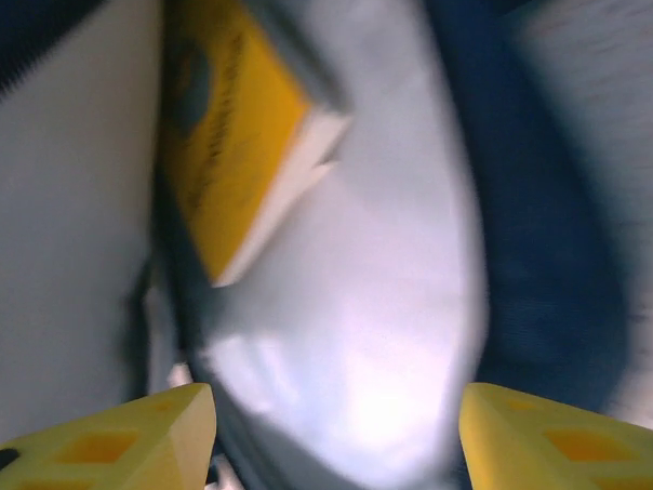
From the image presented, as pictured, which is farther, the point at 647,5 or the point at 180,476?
the point at 647,5

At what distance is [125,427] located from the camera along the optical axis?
71 mm

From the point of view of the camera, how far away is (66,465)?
0.061 m

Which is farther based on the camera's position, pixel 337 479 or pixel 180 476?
pixel 337 479

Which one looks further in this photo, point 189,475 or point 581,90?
point 581,90

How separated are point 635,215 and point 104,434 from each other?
174 mm

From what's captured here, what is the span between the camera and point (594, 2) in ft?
0.515

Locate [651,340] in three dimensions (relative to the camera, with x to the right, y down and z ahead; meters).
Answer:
(0.116, 0.034, 0.148)

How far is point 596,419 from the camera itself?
0.071m

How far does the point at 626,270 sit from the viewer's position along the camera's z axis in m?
0.152

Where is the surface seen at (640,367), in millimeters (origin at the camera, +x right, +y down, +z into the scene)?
(114, 44, 150)

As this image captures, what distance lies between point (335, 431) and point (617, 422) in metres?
0.214

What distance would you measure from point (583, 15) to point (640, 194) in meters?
0.072

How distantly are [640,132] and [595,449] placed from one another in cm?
12.8

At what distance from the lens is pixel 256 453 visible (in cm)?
32.9

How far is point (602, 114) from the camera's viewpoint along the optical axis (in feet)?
0.513

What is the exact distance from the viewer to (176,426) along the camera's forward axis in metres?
0.073
